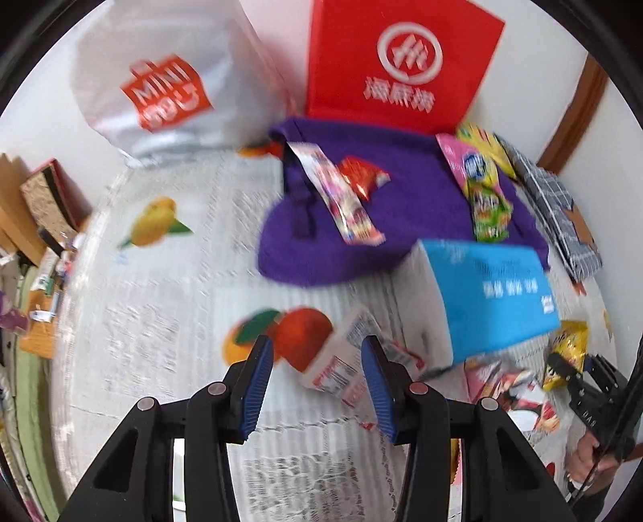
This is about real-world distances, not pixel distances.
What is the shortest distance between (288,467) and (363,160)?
32.5 cm

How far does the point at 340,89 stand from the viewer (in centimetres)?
23.8

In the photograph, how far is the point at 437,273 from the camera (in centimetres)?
14.6

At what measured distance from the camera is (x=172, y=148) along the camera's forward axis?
23.6 centimetres

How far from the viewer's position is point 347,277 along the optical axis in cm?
19.2

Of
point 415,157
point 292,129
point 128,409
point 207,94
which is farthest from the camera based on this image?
point 415,157

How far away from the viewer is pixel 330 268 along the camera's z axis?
0.179m

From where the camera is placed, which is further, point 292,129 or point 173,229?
point 292,129

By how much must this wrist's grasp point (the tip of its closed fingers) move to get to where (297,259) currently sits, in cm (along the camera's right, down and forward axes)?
(-1.4, -4.9, 4.3)

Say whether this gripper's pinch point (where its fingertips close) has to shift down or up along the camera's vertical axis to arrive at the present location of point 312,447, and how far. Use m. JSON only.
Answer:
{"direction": "down", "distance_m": 0.079}

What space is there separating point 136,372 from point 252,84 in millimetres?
298

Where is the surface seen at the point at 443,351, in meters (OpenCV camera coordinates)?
(0.078, 0.044, 0.134)

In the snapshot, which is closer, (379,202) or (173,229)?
(173,229)

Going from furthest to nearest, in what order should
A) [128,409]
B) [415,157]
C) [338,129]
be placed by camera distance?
[415,157] → [338,129] → [128,409]

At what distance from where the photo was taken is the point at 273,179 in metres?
0.252

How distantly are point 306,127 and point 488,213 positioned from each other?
0.242 meters

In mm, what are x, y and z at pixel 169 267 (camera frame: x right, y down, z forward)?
(-131, -11, 191)

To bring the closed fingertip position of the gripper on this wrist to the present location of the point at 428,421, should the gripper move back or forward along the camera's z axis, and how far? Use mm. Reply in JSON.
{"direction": "back", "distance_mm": 71}

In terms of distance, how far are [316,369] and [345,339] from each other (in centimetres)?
2.7

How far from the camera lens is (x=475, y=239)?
0.790ft

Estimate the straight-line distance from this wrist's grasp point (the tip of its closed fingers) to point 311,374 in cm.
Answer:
3.7

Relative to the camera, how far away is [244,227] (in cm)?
21.7

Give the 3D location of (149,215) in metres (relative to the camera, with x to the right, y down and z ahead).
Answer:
(-0.181, -0.069, 0.215)

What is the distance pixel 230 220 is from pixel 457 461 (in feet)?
0.929

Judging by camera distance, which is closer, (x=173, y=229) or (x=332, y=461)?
(x=332, y=461)

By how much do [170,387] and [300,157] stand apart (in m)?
0.224

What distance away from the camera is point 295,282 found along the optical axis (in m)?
0.190
